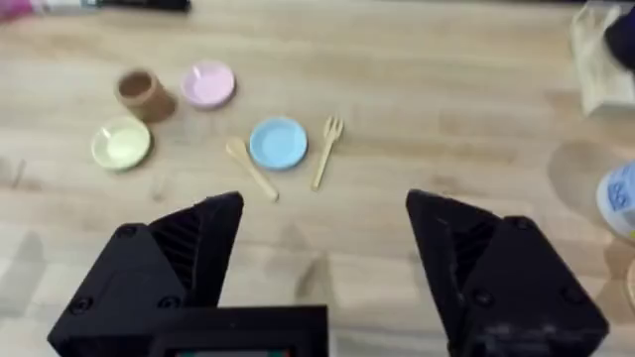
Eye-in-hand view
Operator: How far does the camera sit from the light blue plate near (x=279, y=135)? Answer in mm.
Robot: 511 mm
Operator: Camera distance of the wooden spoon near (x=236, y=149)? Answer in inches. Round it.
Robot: 20 in
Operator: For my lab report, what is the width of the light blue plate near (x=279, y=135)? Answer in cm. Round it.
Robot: 8 cm
